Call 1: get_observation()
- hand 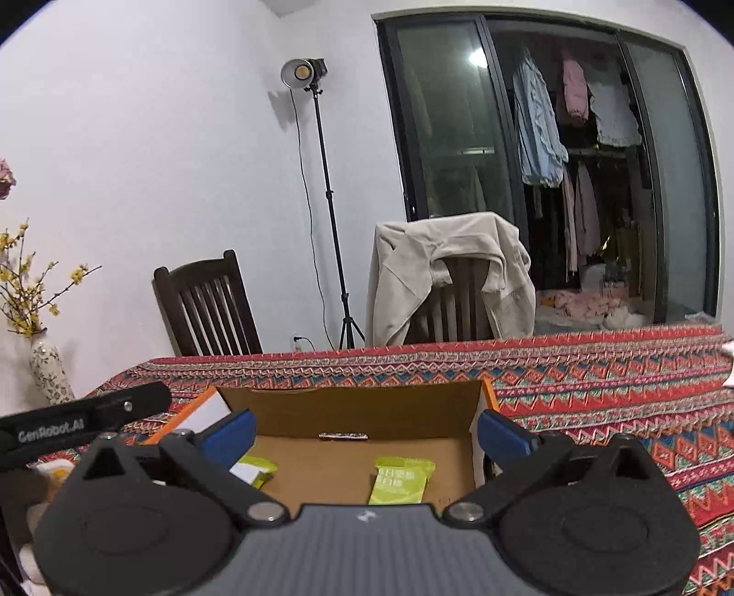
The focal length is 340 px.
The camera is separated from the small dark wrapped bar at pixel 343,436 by 0.38 metres.
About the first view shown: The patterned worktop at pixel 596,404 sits 0.35 metres from the camera.
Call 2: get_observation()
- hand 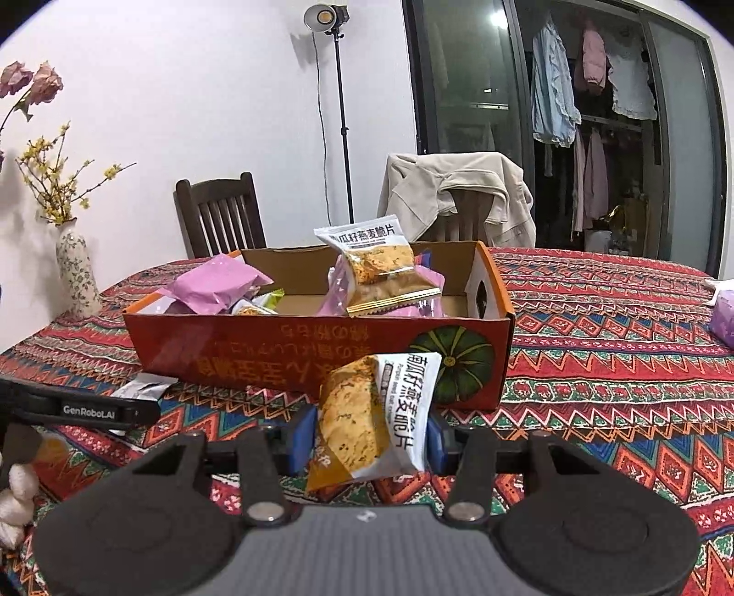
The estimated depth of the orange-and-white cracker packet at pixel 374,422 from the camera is 0.12 metres.
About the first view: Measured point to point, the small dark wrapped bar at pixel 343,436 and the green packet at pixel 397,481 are 0.12 metres apart.
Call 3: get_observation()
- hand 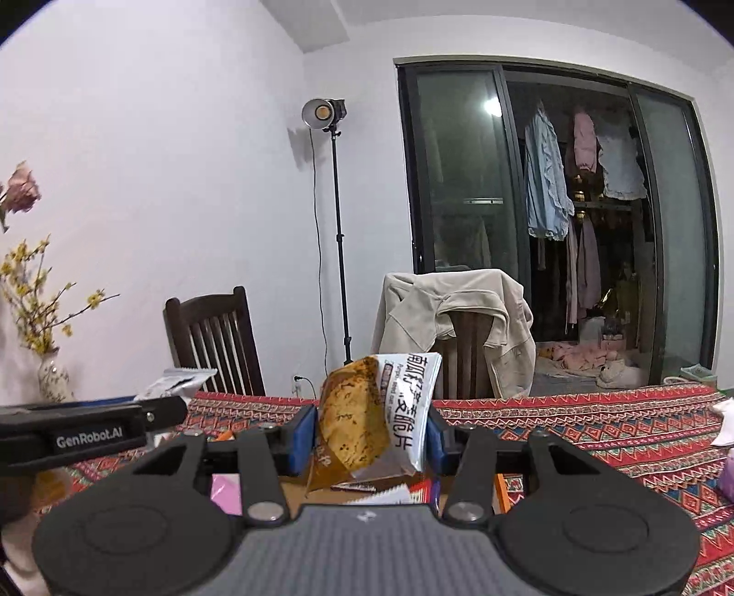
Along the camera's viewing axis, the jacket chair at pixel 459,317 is 1.13 metres out.
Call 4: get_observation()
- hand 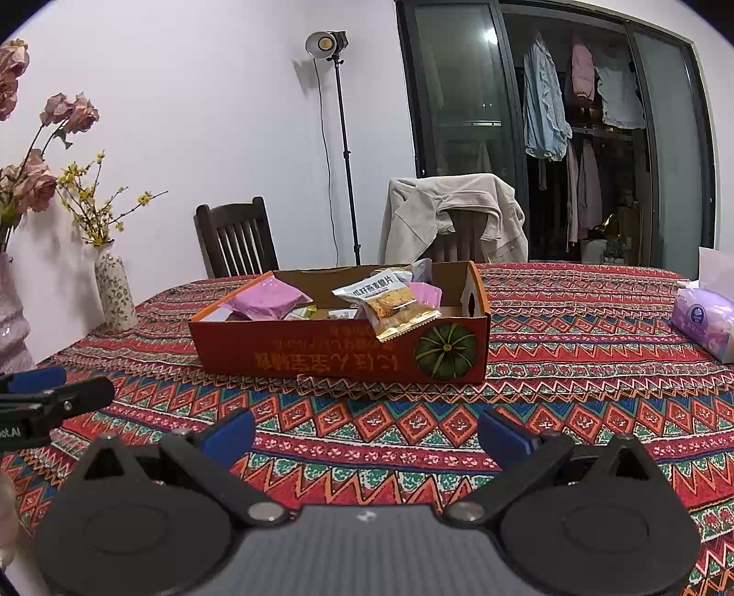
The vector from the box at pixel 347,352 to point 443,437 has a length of 0.12 metres.
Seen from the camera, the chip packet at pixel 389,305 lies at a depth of 0.29 metres.
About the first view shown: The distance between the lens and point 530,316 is 1.05 metres.
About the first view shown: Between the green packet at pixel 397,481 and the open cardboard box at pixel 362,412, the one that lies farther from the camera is the open cardboard box.
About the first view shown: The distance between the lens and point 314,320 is 1.80 metres.
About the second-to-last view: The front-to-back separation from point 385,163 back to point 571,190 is 0.54 metres.
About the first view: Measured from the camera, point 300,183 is 1.67 metres away.
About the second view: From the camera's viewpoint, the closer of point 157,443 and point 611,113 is point 157,443.
